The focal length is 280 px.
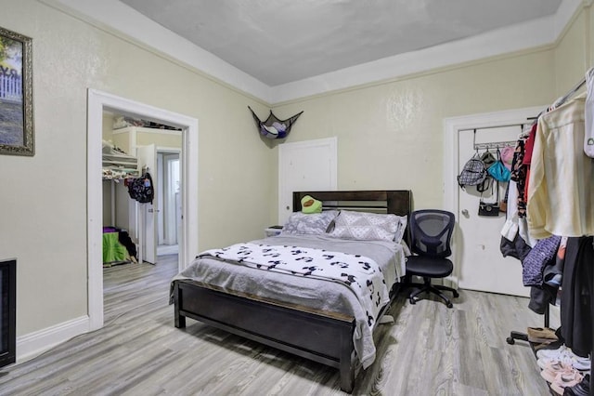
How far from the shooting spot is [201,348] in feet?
7.26

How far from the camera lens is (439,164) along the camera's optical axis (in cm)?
355

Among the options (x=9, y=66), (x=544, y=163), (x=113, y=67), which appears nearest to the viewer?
(x=544, y=163)

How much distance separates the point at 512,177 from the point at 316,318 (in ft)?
5.03

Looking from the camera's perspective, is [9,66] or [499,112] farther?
[499,112]

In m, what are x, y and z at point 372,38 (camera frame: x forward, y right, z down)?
(3.32, 0.89, -1.87)

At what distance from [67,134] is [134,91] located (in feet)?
2.54

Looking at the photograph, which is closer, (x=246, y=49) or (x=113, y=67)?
(x=113, y=67)

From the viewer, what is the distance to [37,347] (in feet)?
7.04

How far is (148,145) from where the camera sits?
5266 mm

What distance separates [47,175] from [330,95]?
3502mm

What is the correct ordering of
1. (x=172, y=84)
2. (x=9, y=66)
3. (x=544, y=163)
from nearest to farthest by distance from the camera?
1. (x=544, y=163)
2. (x=9, y=66)
3. (x=172, y=84)

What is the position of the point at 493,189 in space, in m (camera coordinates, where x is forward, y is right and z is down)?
(3.29, 2.28, -0.10)

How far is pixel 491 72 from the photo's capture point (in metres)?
3.28

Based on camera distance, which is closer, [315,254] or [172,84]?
[315,254]

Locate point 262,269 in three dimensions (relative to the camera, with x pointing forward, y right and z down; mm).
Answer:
(2195, -271, 552)

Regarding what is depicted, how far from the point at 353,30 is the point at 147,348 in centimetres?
366

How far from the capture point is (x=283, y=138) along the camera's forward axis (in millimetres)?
4695

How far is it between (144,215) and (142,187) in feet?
1.63

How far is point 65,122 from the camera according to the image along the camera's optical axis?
7.61 feet

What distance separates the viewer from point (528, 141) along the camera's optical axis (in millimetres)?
1541

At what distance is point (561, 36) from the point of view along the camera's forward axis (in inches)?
111

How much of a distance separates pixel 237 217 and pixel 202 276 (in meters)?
1.80
